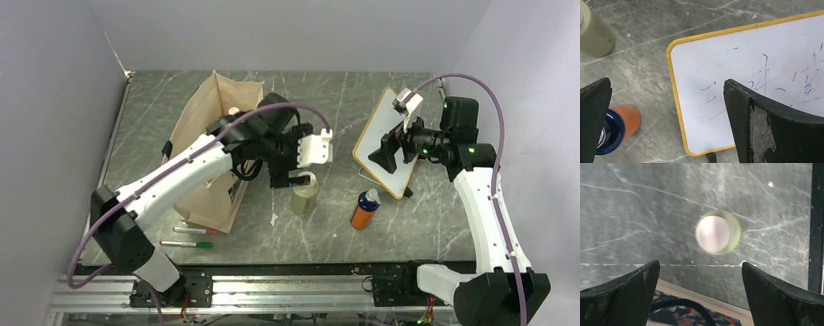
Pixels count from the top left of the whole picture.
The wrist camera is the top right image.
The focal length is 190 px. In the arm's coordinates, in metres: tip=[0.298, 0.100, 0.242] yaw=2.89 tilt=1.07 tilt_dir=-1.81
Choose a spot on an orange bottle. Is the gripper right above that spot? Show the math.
Orange bottle: at (619, 127)
Going straight down, the gripper lands at: (672, 88)
Offset right in the image ≈ -0.066 m
Offset up in the image ≈ -0.050 m
Image right, in the arm's axes = (cos(yaw), sin(yaw)) = (cos(2.89), sin(2.89)) = (-0.969, 0.249)
Image up, in the arm's axes = (-sin(yaw), cos(yaw)) = (-0.249, -0.969)
Move = offset right × image right + offset up × image up = -0.066 × (-0.969, 0.249) + (-0.050) × (-0.249, -0.969) = (0.076, 0.032) m
Target = tip + move = (0.298, 0.100) + (0.076, 0.032) = (0.374, 0.132) m
Distance to move = √(0.076² + 0.032²) = 0.082 m
Lined up (within 0.02 m)? 0.082 ≥ 0.02, so no
